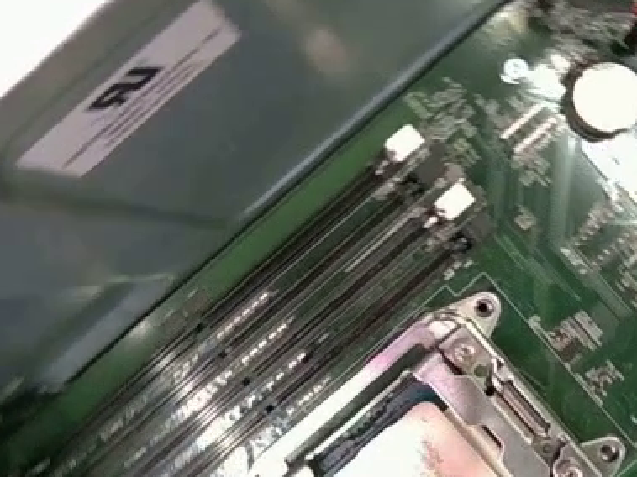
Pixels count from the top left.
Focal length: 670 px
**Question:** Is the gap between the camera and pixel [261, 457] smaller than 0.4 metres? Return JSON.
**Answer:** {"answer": true}

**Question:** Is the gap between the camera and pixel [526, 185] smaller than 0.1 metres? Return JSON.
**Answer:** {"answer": false}

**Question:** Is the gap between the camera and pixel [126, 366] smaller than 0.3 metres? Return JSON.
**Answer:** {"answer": true}

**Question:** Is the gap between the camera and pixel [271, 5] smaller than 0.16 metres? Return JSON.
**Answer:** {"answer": true}

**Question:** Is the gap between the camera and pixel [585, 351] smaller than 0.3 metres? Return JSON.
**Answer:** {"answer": true}

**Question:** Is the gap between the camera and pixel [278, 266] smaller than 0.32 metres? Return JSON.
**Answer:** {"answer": true}

